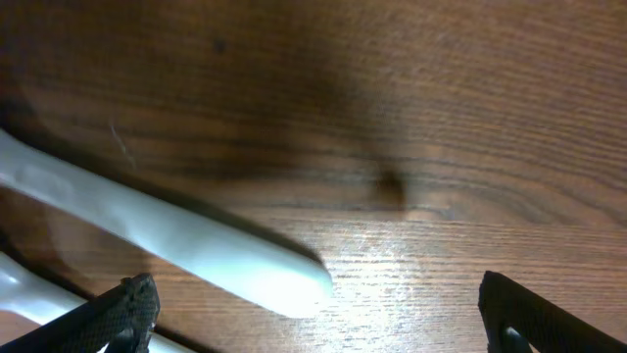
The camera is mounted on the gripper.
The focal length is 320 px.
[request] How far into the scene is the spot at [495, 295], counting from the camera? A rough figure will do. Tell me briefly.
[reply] In camera coordinates, the spot at [495, 295] has a depth of 9 cm.
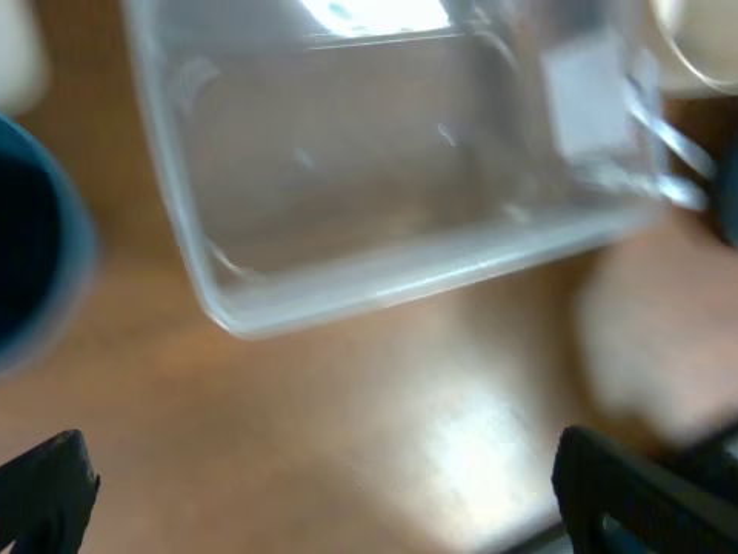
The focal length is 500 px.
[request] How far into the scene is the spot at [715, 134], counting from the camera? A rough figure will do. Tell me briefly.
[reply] In camera coordinates, the spot at [715, 134] has a depth of 53 cm.
